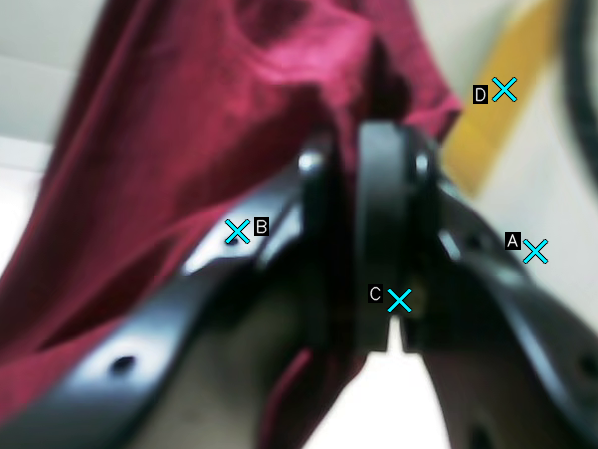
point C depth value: 10.2 cm
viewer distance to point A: 70.7 cm
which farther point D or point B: point D
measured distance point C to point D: 78.4 cm
